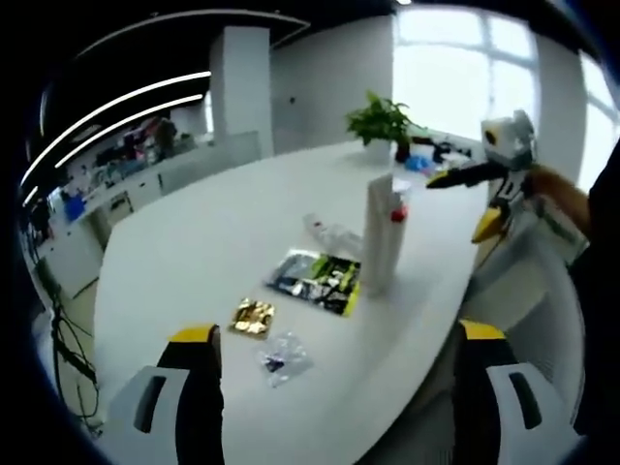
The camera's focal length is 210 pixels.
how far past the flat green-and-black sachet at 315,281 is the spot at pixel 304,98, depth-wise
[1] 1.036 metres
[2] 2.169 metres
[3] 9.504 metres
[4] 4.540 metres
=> 2
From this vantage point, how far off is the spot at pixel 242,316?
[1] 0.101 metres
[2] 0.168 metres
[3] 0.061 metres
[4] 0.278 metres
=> 4
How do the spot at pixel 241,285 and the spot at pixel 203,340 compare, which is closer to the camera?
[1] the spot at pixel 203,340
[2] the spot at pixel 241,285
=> 1
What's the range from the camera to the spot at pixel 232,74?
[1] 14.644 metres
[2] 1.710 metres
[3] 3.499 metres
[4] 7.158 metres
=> 2
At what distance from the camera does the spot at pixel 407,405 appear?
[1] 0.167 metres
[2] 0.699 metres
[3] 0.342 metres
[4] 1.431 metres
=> 1
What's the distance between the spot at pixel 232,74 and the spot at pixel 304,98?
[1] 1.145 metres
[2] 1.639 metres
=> 1
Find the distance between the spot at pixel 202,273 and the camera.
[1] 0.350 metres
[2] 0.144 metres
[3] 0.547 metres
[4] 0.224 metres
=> 1
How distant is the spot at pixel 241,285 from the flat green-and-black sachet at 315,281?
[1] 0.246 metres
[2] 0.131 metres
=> 2
